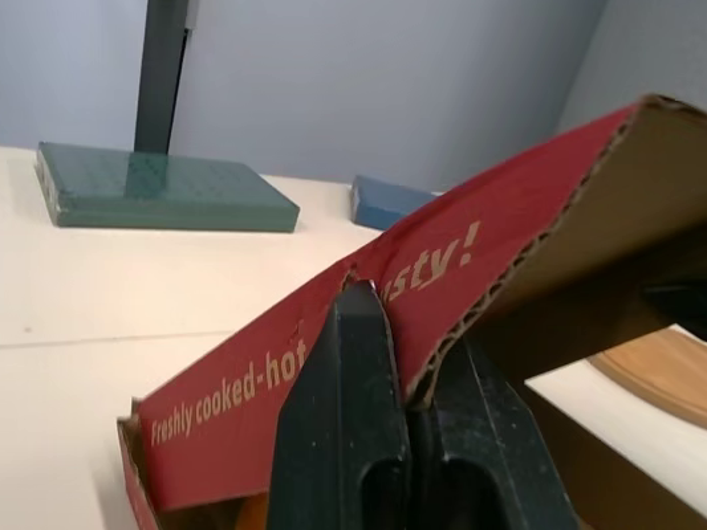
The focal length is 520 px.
| farther from camera (the surface at (204,15) vs the surface at (174,390)) | surface at (204,15) |
| viewer distance to the surface at (364,327) (meters) | 0.073 |
| estimated depth of the surface at (199,97) (meters) | 0.804 |
| point-to-point distance the surface at (417,427)–the surface at (334,9) (meters) | 0.874 |
